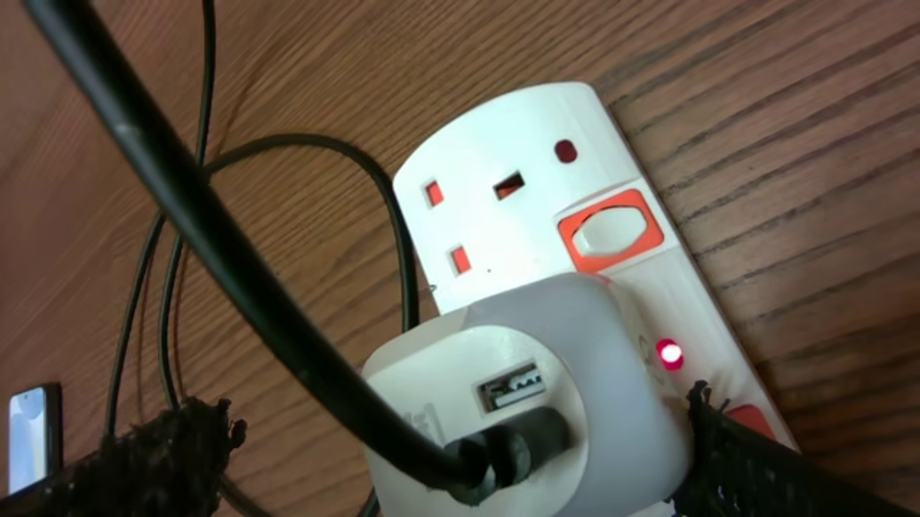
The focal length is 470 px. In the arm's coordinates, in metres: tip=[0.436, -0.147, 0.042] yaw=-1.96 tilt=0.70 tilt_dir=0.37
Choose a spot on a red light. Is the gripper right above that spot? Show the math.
Red light: pixel (676, 359)
Where the gripper would land: (454, 427)
Error right in the image: about 0.038 m
Error up in the image: about 0.012 m
Image right, in the arm's axes = (cos(yaw), sin(yaw)) = (cos(-1.96), sin(-1.96)) = (-0.379, -0.925)
Image up, in the arm's axes = (-sin(yaw), cos(yaw)) = (0.925, -0.379)
Move = error right * image right + error up * image up = 0.038 * (-0.379, -0.925) + 0.012 * (0.925, -0.379) = (-0.003, -0.040) m
Goal = tip + move = (0.436, -0.147) + (-0.003, -0.040) = (0.433, -0.187) m
Distance to move = sqrt((-0.003)^2 + (-0.040)^2) = 0.040 m
Lined up (within 0.02 m)? 0.040 >= 0.02, so no
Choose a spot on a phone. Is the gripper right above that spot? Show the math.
Phone: pixel (36, 438)
Where the gripper would land: (454, 427)
Error right in the image: about -0.373 m
Error up in the image: about -0.081 m
Image right, in the arm's axes = (cos(yaw), sin(yaw)) = (cos(-1.96), sin(-1.96)) = (-0.379, -0.925)
Image up, in the arm's axes = (-sin(yaw), cos(yaw)) = (0.925, -0.379)
Move = error right * image right + error up * image up = -0.373 * (-0.379, -0.925) + (-0.081) * (0.925, -0.379) = (0.066, 0.376) m
Goal = tip + move = (0.436, -0.147) + (0.066, 0.376) = (0.502, 0.229) m
Distance to move = sqrt(0.066^2 + 0.376^2) = 0.382 m
Lined up (within 0.02 m)? 0.382 >= 0.02, so no
